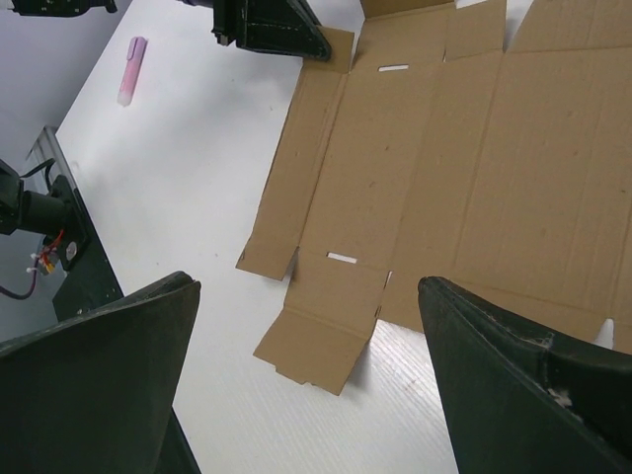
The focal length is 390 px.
**Question:** Camera distance of the point at (200, 251)?
Options: 8.9 inches | 16.9 inches
**Answer:** 16.9 inches

**Question:** How far away does the point at (266, 36) sit from the point where this was shot?
Options: 4.9 inches | 8.2 inches | 13.9 inches
**Answer:** 13.9 inches

**Question:** Please determine whether the point at (470, 249) is closer to the camera than the point at (333, 220).
Options: No | Yes
**Answer:** Yes

**Question:** Where along the depth axis is the point at (33, 270), counting from the camera?
Options: 25.5 inches | 47.2 inches
**Answer:** 25.5 inches

**Question:** Straight-line distance, the point at (417, 359) to the point at (33, 270)?
Options: 95.3 inches | 26.2 inches | 182.0 inches | 50.0 inches
**Answer:** 26.2 inches

**Question:** Give me the depth of the point at (341, 405).
Options: 6.5 inches | 37.6 inches | 20.9 inches | 11.7 inches
**Answer:** 11.7 inches

**Question:** Could you estimate how far the point at (417, 359) is from the camera?
Options: 23.0 inches | 10.7 inches | 5.0 inches
**Answer:** 10.7 inches

